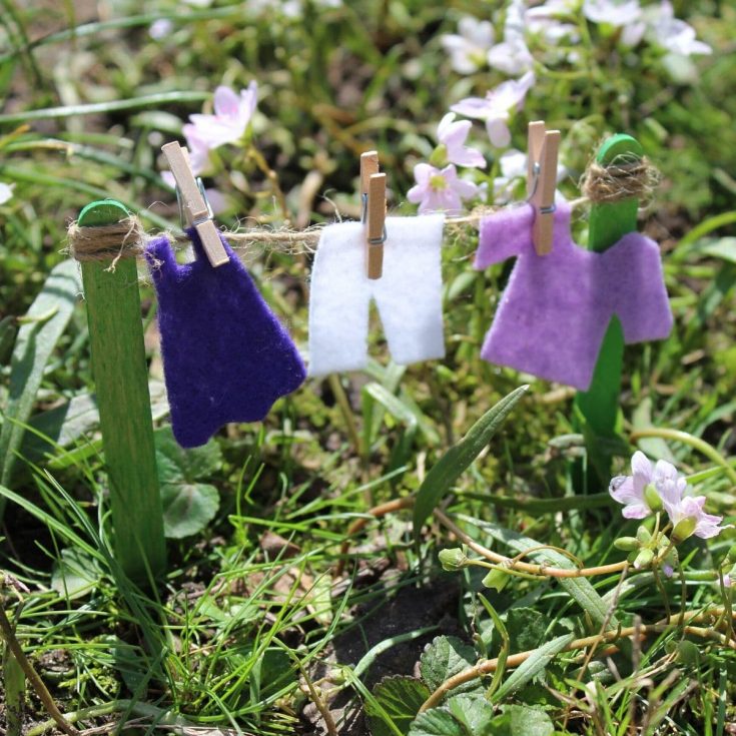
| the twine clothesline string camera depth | 26.9 centimetres. |
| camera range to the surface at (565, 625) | 27.3 centimetres. |
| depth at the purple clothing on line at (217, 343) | 26.7 centimetres. |
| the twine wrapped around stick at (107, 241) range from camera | 25.4 centimetres. |
